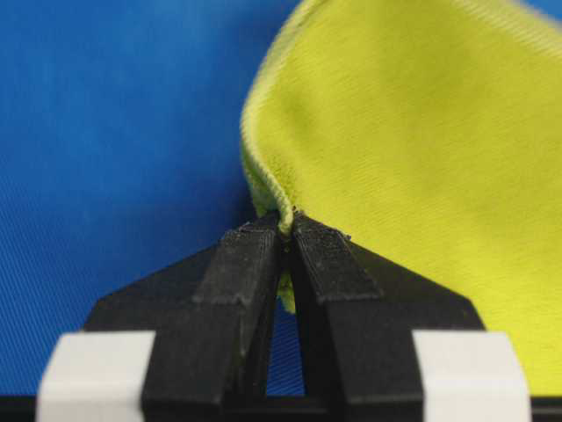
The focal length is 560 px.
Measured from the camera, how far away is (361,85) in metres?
0.194

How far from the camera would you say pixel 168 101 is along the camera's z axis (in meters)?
0.234

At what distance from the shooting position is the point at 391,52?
0.641 feet

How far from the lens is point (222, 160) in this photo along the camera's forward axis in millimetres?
224

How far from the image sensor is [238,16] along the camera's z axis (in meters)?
0.248

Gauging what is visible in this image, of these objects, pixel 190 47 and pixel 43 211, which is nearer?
pixel 43 211

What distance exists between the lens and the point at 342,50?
19.5 cm

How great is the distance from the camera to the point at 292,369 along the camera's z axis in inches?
7.63

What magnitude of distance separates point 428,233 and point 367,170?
0.096 ft

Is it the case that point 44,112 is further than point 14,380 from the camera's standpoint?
Yes

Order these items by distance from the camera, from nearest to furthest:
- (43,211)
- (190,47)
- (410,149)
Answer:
1. (410,149)
2. (43,211)
3. (190,47)

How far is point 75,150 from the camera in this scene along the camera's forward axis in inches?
8.87

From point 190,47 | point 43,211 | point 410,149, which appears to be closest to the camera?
point 410,149

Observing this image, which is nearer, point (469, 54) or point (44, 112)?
point (469, 54)

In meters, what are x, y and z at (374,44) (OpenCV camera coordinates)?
(0.036, -0.057, 0.196)

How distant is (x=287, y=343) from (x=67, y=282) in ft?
0.275

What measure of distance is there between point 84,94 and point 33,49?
35 millimetres

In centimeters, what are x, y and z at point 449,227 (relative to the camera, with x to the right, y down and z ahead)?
(6.0, 0.7, 18.8)

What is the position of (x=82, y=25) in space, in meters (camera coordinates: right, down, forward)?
(-0.084, -0.081, 0.249)

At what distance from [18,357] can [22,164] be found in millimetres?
76

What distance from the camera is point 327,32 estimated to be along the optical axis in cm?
19.5

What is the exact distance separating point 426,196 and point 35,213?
14.6 cm

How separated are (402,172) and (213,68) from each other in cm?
9.8
